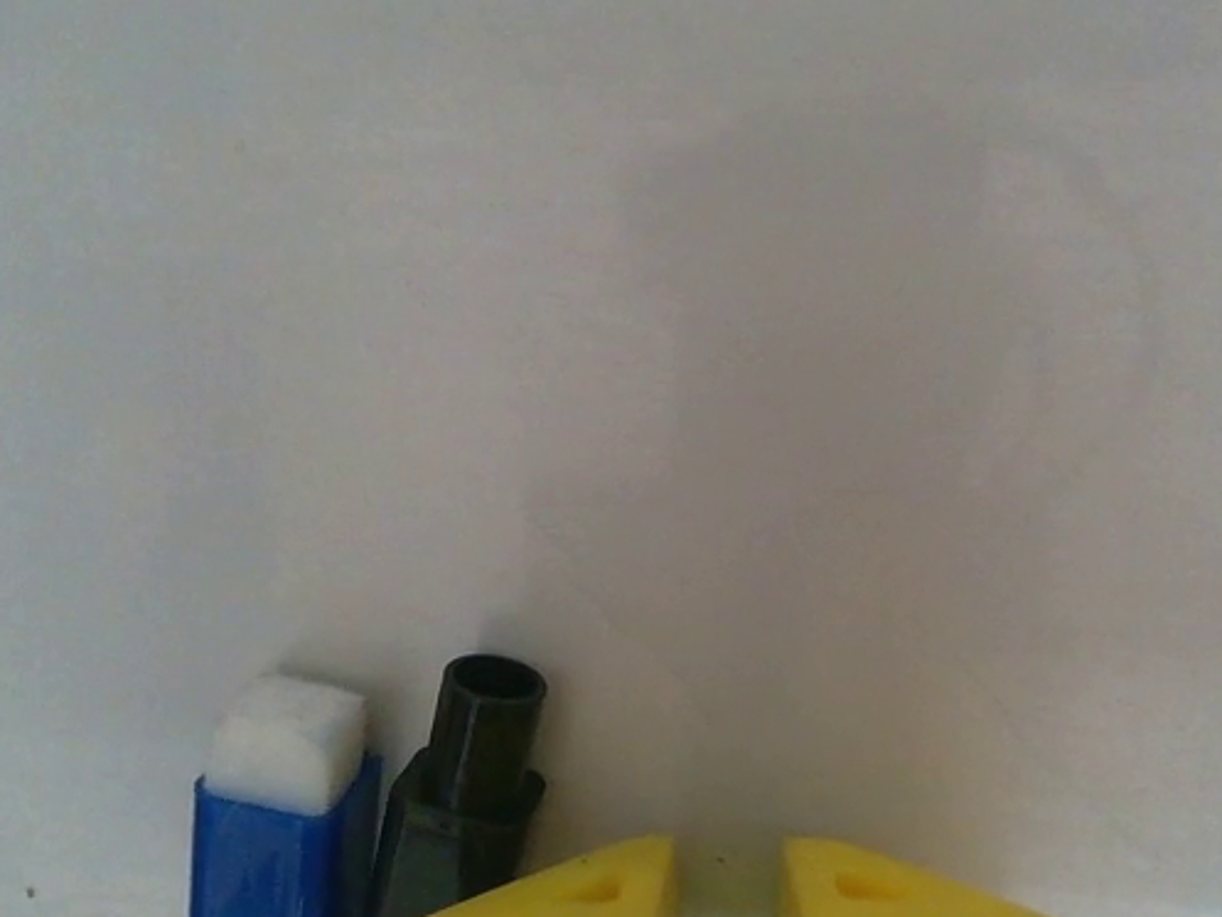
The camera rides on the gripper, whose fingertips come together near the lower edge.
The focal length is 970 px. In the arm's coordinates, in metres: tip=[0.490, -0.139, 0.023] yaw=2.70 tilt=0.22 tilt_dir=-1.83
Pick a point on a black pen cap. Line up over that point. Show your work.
Black pen cap: pixel (473, 785)
Where the gripper would land: (730, 884)
Gap right in the image ≈ -0.022 m
Gap up in the image ≈ 0.015 m
Image right, in the arm's axes = (cos(yaw), sin(yaw)) = (cos(2.70), sin(2.70)) = (-0.904, 0.427)
Image up, in the arm's axes = (-sin(yaw), cos(yaw)) = (-0.427, -0.904)
Move = gap right × image right + gap up × image up = -0.022 × (-0.904, 0.427) + 0.015 × (-0.427, -0.904) = (0.013, -0.023) m
New position = tip + move = (0.490, -0.139) + (0.013, -0.023) = (0.503, -0.162) m
Length of the move = √(0.013² + (-0.023)²) = 0.026 m
Lined up to begin with (within 0.02 m)? 0.026 ≥ 0.02, so no
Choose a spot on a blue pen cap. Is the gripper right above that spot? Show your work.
Blue pen cap: pixel (283, 883)
Where the gripper would land: (730, 884)
Gap right in the image ≈ -0.039 m
Gap up in the image ≈ 0.007 m
Image right, in the arm's axes = (cos(yaw), sin(yaw)) = (cos(2.70), sin(2.70)) = (-0.904, 0.427)
Image up, in the arm's axes = (-sin(yaw), cos(yaw)) = (-0.427, -0.904)
Move = gap right × image right + gap up × image up = -0.039 × (-0.904, 0.427) + 0.007 × (-0.427, -0.904) = (0.032, -0.023) m
New position = tip + move = (0.490, -0.139) + (0.032, -0.023) = (0.522, -0.162) m
Length of the move = √(0.032² + (-0.023)²) = 0.039 m
Lined up (within 0.02 m)? 0.039 ≥ 0.02, so no
